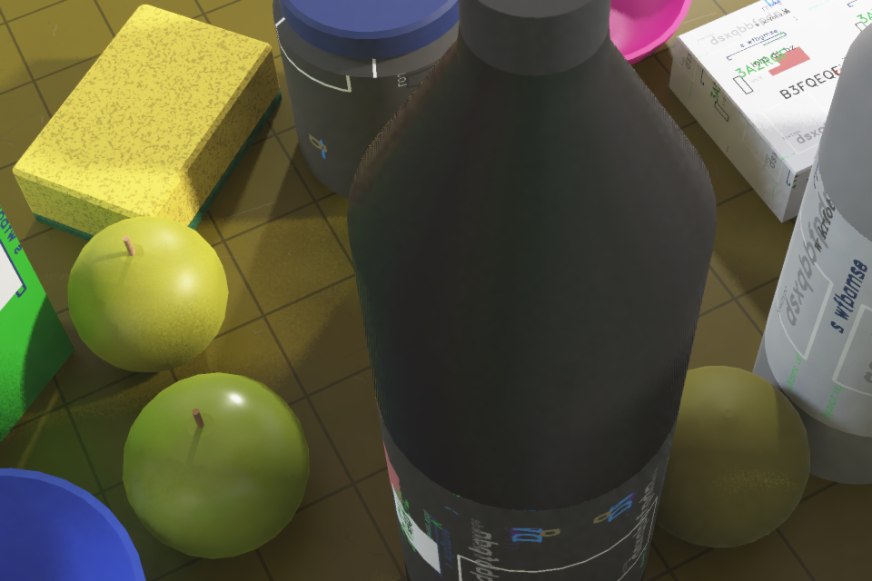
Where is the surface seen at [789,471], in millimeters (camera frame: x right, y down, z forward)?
(124, 64, 483)

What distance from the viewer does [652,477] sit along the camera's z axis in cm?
39.0

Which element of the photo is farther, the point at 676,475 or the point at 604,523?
the point at 676,475

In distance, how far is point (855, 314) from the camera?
44.8 centimetres

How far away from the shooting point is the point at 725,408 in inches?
18.99

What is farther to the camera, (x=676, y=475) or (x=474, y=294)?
(x=676, y=475)

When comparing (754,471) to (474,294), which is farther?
(754,471)

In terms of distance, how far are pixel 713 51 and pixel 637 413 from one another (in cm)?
31.7

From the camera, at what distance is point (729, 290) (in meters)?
0.588

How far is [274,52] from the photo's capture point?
67.6cm

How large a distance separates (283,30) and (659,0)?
20.6 cm

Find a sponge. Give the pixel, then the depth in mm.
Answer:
(151, 126), 604 mm

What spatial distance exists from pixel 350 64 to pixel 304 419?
5.71 inches

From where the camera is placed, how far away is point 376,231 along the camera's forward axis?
1.028 feet

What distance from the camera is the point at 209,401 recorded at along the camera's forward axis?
498mm

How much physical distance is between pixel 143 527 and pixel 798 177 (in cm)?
30.5

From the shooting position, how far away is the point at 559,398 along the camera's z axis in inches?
12.51

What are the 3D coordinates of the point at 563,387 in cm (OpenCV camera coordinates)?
(2.9, 2.2, 31.4)
